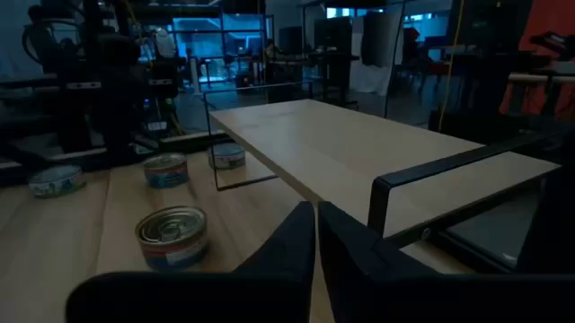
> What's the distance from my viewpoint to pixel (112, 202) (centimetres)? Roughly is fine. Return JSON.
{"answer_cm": 50}
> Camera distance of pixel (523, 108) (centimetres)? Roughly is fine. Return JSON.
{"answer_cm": 248}
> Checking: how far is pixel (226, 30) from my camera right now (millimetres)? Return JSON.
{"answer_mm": 3614}
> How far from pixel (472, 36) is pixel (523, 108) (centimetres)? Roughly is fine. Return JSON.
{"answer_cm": 81}
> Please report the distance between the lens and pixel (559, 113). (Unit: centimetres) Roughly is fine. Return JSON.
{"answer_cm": 232}
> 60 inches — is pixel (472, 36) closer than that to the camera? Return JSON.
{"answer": false}
